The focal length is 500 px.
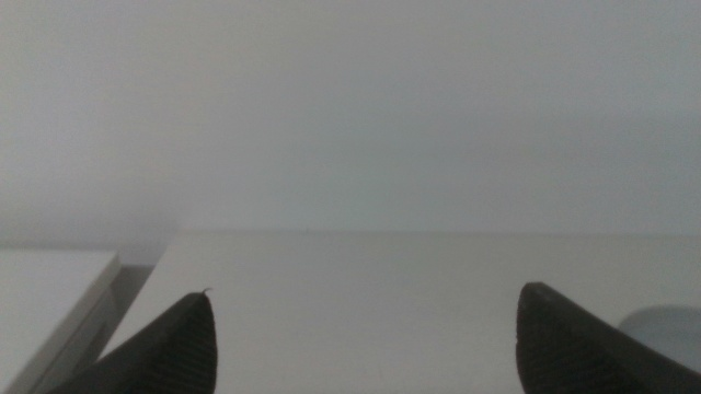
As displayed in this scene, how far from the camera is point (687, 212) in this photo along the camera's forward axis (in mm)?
677

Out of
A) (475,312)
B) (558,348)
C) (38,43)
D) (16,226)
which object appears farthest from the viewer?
(16,226)

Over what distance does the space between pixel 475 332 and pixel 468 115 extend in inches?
10.38

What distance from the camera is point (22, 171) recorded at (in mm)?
637

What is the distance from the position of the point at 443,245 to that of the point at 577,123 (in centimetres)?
22.6

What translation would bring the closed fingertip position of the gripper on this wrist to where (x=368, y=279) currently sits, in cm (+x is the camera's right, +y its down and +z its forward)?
(1.8, 6.5, 45.9)

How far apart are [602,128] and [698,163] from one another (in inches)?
5.69

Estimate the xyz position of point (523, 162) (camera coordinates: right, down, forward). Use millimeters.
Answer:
(223, -45, 641)

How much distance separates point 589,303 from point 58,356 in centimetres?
55.3

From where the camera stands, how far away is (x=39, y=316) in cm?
50.3

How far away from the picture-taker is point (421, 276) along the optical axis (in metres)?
0.59

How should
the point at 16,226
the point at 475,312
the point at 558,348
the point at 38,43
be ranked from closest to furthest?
the point at 558,348
the point at 475,312
the point at 38,43
the point at 16,226

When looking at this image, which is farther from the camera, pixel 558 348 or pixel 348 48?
pixel 348 48

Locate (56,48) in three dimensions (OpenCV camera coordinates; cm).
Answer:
(-34.0, -17.2, 57.6)

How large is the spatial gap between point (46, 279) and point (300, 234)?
0.981 ft

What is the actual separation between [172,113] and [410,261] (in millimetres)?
345

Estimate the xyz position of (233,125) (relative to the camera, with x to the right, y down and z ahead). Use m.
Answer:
(-0.145, -0.090, 0.618)

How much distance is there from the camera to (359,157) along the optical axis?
2.092 feet

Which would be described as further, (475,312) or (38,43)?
(38,43)

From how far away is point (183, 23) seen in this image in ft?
1.87

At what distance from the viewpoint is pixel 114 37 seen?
0.57 m

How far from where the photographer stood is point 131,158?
63.3 centimetres

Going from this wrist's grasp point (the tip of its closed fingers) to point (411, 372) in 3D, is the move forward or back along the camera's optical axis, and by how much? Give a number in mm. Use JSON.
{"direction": "forward", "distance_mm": 325}

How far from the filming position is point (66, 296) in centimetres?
53.6

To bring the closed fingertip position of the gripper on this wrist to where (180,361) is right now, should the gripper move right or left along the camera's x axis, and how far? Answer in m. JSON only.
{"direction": "left", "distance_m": 0.037}

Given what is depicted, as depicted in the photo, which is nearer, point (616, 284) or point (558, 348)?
point (558, 348)

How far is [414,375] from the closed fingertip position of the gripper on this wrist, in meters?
0.35
